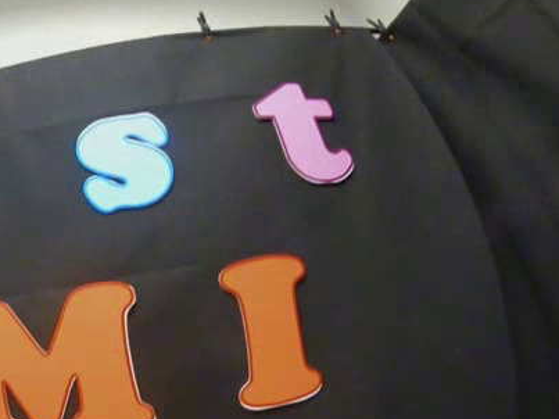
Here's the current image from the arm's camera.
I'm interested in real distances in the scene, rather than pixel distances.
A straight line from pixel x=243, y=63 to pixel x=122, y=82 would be 315 mm long.
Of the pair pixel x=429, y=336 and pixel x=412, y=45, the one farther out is pixel x=412, y=45.
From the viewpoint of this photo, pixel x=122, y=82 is 1028 mm away.
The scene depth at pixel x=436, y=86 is 1192 mm.
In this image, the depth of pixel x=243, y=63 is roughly 1143 mm.
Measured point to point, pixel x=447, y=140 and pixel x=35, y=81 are 1042 mm apart.
